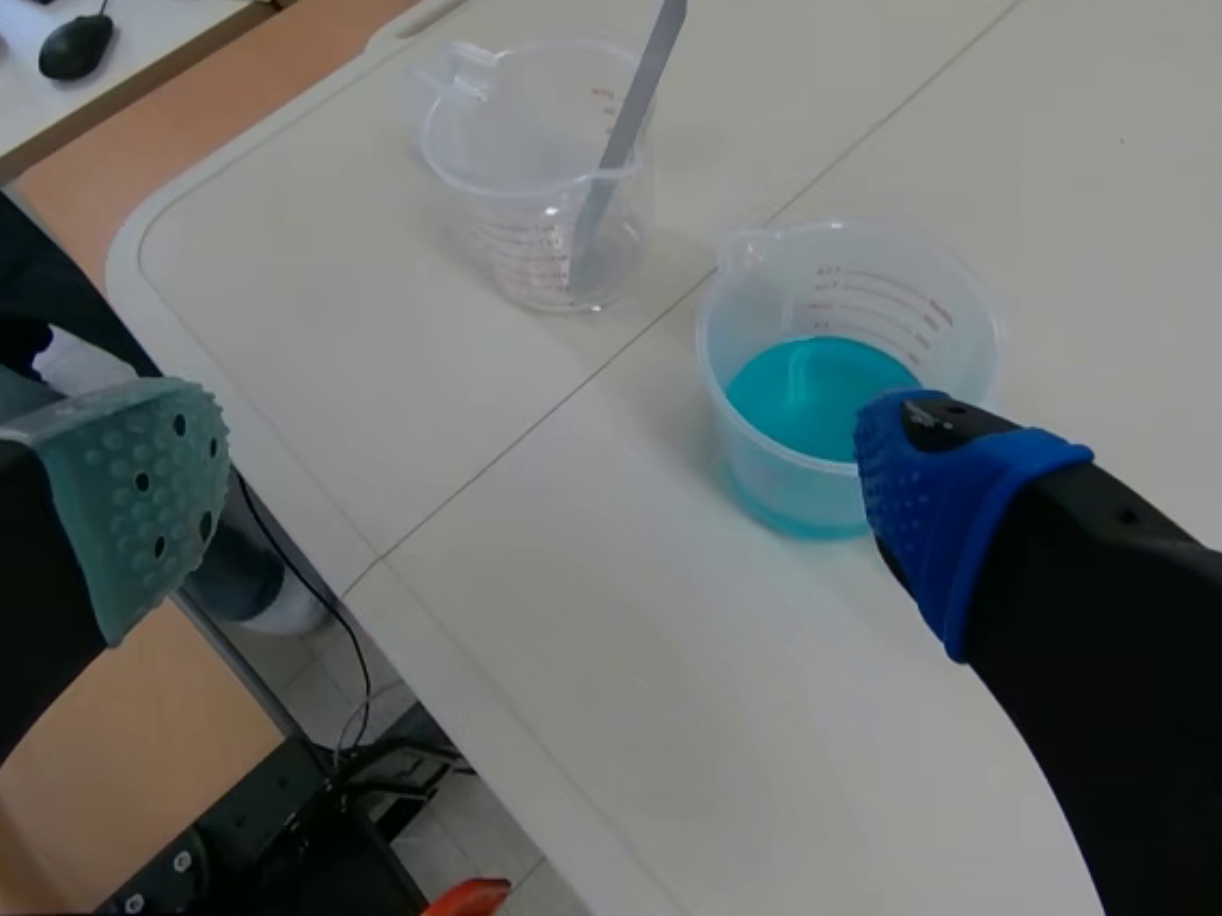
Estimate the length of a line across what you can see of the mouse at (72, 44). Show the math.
Actual span ≈ 5.7 cm
Edge pixels: (53, 34), (101, 59)
Apparent span = √((101 - 53)² + (59 - 34)²) = 54 px
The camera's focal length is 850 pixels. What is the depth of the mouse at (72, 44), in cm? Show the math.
Depth = focal length × actual span / apparent span = 850 × 5.7 / 54 = 89.7 cm
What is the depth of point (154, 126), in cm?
86.1
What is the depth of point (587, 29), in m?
0.496
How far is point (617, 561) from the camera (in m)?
0.331
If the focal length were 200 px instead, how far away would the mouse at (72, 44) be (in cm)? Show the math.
Depth = focal length × actual span / apparent span = 200 × 5.7 / 54 = 21.1 cm
